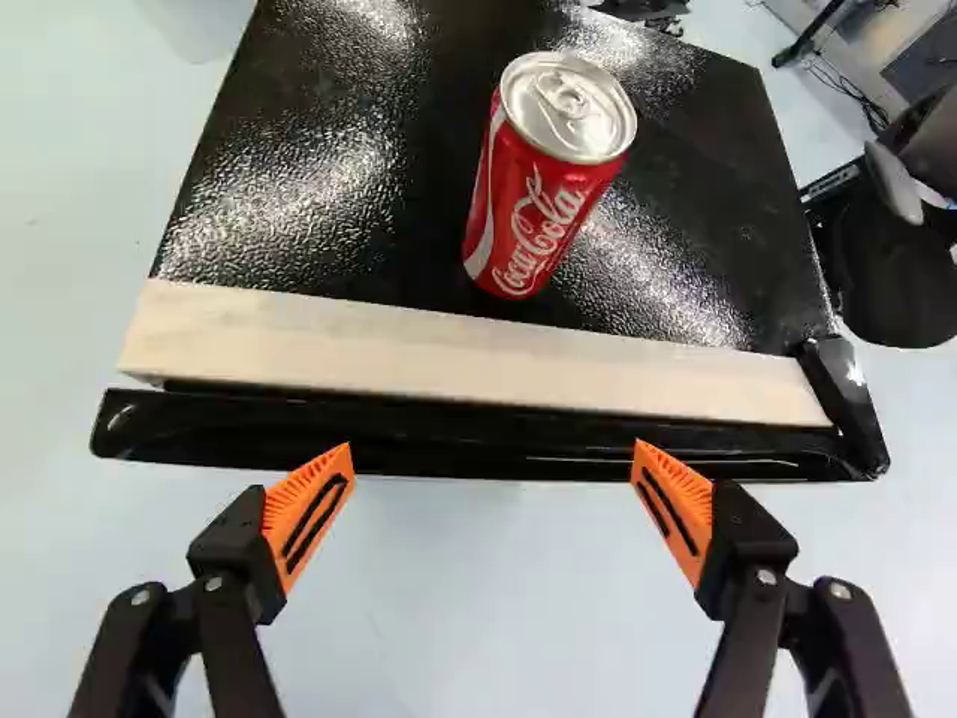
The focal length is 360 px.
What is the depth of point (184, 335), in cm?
17.0
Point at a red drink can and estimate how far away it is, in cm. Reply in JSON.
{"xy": [542, 186], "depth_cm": 14.2}
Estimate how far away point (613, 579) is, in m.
0.969
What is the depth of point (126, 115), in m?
1.022
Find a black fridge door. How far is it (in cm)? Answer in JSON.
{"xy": [450, 437], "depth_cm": 18.8}
